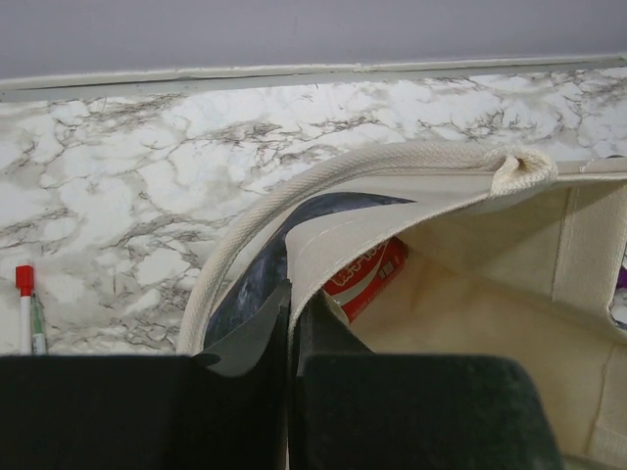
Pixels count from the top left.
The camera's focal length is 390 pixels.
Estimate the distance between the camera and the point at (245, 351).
7.9 cm
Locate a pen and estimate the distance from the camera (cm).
(24, 308), 39.8 cm
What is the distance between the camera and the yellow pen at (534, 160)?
no yellow pen visible
